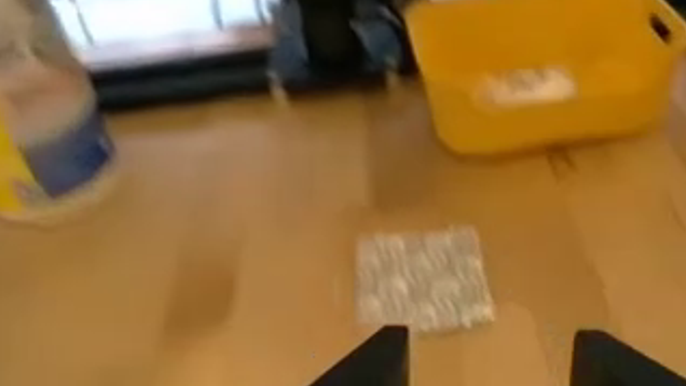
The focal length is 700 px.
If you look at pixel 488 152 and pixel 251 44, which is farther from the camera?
pixel 251 44

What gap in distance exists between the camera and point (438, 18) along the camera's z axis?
1.951 ft

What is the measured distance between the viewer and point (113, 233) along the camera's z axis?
1.790ft

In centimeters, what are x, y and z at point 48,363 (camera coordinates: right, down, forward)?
(-18.1, 10.7, 45.0)

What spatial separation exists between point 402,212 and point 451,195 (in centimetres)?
4.0

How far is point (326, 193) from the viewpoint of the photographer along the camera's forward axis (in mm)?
541

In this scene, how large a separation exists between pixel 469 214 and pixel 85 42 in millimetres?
507

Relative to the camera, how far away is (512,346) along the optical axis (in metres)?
0.394

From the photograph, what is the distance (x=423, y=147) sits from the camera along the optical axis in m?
0.568

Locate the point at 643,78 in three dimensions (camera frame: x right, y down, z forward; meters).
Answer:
(0.225, -0.086, 0.504)

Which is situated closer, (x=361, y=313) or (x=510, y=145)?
(x=361, y=313)

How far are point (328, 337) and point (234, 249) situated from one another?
117 millimetres

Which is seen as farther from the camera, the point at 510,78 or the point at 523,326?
the point at 510,78

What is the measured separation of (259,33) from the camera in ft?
2.455

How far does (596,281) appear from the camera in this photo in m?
0.422

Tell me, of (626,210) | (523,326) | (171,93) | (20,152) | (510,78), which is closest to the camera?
(523,326)

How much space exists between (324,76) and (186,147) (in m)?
0.138

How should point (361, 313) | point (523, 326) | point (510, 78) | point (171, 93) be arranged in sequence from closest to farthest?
1. point (523, 326)
2. point (361, 313)
3. point (510, 78)
4. point (171, 93)

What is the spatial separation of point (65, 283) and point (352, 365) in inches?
18.28

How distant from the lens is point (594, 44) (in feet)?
1.984

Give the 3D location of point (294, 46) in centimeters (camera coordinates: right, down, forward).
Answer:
(-4.4, -14.1, 69.5)

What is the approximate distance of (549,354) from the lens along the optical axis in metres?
0.385

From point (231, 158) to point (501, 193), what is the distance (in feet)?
0.756
